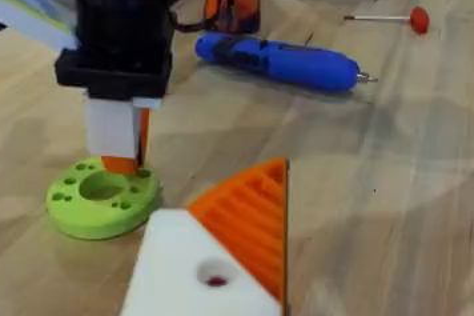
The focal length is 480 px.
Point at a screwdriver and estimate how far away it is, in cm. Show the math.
Location: (318, 70)
Edge pixels: (196, 44), (376, 80)
Size in the image = √((376 - 196)² + (80 - 44)²) = 184 px
Actual size ≈ 22.6 cm
Depth = focal length · actual size / size in the image = 480 · 22.6 / 184 = 59.0 cm
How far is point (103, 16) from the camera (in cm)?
29.3
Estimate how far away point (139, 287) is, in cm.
12.8
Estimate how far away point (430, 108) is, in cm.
54.5
